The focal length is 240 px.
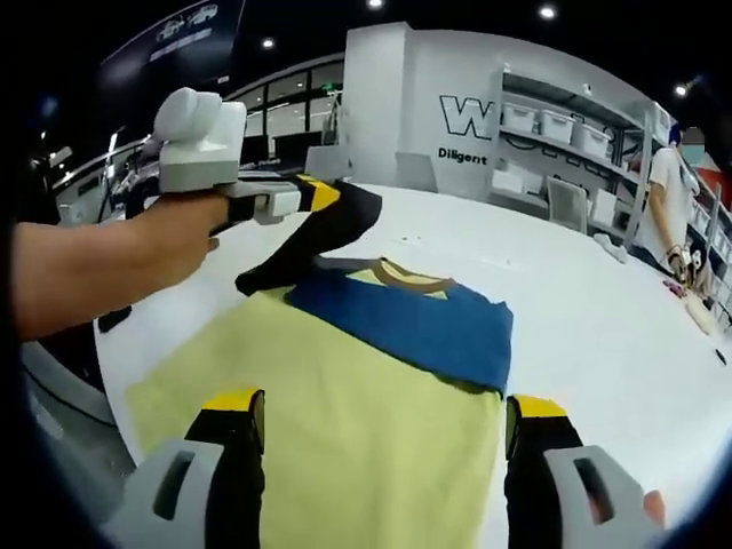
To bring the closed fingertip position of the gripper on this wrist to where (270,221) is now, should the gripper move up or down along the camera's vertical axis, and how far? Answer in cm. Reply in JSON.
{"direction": "up", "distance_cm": 11.2}

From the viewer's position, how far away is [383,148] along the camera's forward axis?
2.159 metres

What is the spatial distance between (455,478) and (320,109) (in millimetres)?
3911

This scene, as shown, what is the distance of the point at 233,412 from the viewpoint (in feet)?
0.244

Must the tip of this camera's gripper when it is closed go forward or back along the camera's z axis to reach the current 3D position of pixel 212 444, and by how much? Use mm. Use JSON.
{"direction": "back", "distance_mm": 74}

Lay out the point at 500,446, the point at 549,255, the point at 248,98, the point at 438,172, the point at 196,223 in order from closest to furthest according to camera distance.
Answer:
1. the point at 196,223
2. the point at 500,446
3. the point at 549,255
4. the point at 438,172
5. the point at 248,98

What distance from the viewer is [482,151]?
80.45 inches

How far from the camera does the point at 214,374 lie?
0.201 m

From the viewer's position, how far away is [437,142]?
2172 mm

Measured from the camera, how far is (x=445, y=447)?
6.27 inches

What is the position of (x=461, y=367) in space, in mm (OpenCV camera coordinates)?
(81, 81, 223)

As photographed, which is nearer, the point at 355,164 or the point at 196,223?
the point at 196,223

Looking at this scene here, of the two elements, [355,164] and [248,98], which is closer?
[355,164]

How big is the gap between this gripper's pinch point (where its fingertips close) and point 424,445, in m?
0.084

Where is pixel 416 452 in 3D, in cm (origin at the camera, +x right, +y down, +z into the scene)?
(2.9, 13.1, 15.8)

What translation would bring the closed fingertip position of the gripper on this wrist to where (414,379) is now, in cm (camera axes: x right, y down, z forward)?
(2.2, 3.4, 9.4)

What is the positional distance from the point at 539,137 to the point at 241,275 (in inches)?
81.75

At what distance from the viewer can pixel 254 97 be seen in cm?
286.5

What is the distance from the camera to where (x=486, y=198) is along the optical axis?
1.766 meters

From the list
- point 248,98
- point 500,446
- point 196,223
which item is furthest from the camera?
point 248,98

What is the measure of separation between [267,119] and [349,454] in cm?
458.3

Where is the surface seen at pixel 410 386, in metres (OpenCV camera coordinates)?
(0.028, 0.094, 0.214)

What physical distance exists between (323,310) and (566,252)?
26.26 inches

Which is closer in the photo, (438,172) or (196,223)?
(196,223)

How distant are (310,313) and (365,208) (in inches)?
5.67

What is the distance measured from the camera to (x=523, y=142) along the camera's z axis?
1803 mm

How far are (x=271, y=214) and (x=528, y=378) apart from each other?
297 millimetres
